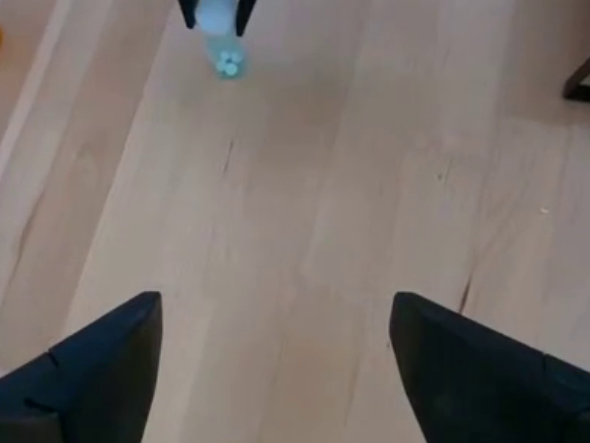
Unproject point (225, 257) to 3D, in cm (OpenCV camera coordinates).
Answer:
(-4.6, 2.3, 31.5)

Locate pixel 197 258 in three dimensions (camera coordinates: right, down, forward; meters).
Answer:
(-0.064, 0.024, 0.314)

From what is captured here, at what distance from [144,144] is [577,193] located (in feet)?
0.915

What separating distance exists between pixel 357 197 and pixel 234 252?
86mm

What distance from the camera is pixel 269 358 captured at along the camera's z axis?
0.299 meters

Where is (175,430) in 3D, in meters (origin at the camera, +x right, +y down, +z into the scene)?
(-0.073, 0.127, 0.288)

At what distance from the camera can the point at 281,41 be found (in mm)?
354

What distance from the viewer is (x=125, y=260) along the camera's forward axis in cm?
31.4

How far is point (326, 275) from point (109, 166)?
166 millimetres

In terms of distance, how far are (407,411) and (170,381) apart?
5.59 inches

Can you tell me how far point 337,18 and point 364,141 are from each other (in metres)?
0.095

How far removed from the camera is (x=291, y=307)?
1.007 feet

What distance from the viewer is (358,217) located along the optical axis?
0.321 meters

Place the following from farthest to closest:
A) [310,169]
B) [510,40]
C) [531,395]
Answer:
1. [510,40]
2. [310,169]
3. [531,395]

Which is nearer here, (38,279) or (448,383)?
(448,383)

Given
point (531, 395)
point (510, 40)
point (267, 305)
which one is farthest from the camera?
point (510, 40)

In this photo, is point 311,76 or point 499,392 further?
point 311,76

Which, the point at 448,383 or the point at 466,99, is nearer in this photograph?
the point at 448,383

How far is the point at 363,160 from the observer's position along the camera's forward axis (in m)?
0.331

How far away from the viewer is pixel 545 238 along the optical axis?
317 millimetres

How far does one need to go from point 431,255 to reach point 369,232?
0.130 feet

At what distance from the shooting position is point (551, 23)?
354 mm

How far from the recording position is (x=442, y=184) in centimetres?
32.6
